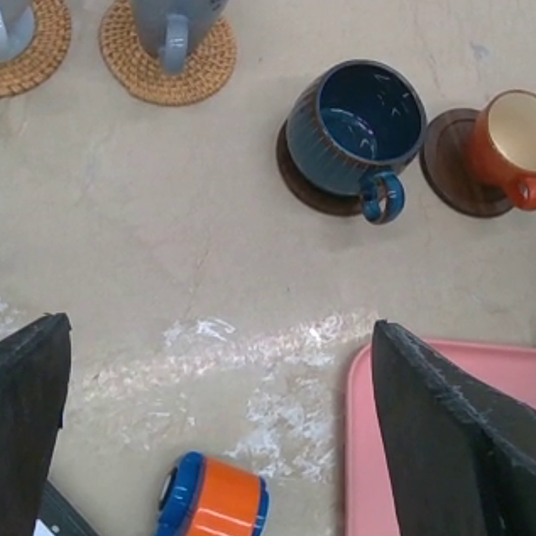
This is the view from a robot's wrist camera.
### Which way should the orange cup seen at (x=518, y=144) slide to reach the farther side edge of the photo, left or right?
left

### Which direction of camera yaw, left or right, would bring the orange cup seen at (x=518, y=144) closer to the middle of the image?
right

